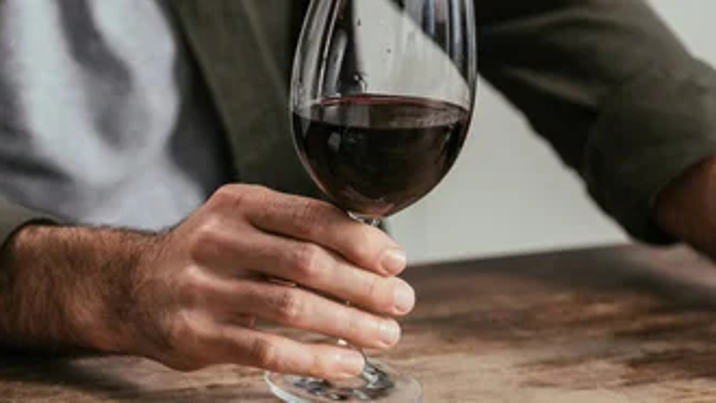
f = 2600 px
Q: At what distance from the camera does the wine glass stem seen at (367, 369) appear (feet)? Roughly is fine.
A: 4
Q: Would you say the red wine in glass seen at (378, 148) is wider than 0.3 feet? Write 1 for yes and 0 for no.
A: 0
